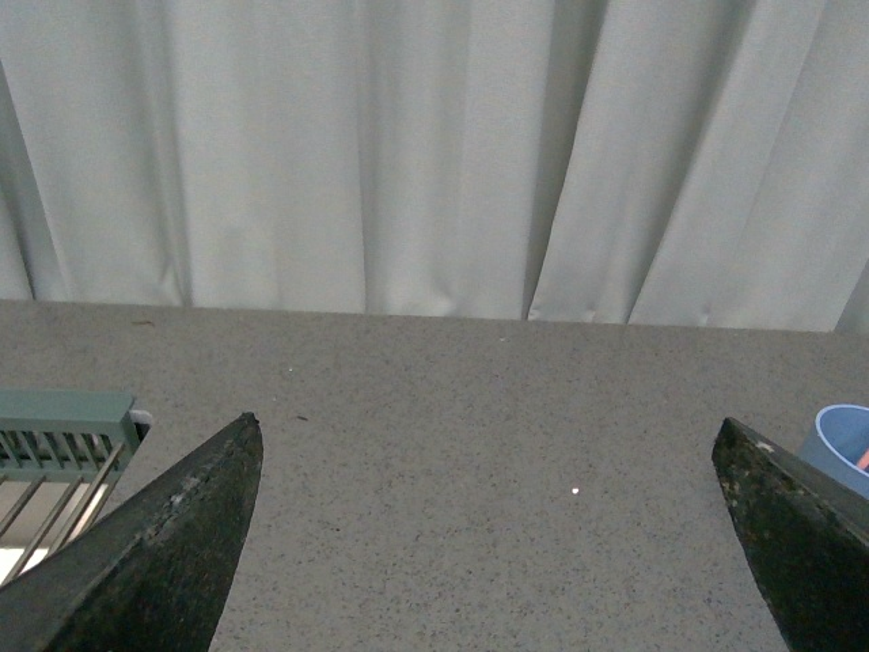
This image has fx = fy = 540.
From the fingertips, how would one move along the gripper's axes to arrive at the blue cup?
(1) 24.9 cm to the right, 18.0 cm down, 18.9 cm forward (2) 24.9 cm to the left, 18.0 cm up, 18.9 cm forward (3) 24.9 cm to the left, 18.0 cm down, 18.9 cm forward (4) 24.9 cm to the right, 18.0 cm up, 18.9 cm forward

1

